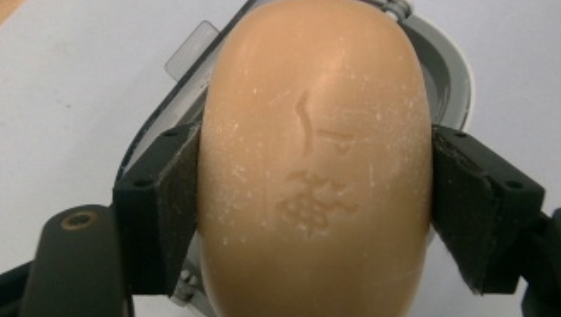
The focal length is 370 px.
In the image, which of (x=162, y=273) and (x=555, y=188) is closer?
(x=162, y=273)

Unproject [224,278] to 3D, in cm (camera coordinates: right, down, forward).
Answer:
(-1.2, 2.6, 8.1)

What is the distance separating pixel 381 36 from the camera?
0.277 ft

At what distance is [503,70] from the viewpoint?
178mm

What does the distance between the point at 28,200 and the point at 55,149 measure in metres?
0.026

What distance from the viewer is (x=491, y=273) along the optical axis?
0.074m

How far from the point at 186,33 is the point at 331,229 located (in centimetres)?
14.3

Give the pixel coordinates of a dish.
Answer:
[447, 74]

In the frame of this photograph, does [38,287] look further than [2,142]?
No

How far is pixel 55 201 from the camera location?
0.173 metres

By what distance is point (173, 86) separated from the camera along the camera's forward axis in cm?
17.9

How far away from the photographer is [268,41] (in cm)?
8.2

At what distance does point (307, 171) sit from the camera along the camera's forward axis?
75 millimetres

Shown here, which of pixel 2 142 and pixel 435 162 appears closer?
pixel 435 162

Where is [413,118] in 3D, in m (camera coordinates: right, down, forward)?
(0.030, -0.009, 0.084)

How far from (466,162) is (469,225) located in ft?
0.045

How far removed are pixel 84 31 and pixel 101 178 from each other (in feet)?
0.241

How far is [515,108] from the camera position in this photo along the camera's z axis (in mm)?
176

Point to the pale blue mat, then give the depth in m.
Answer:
[55,99], 0.179 m
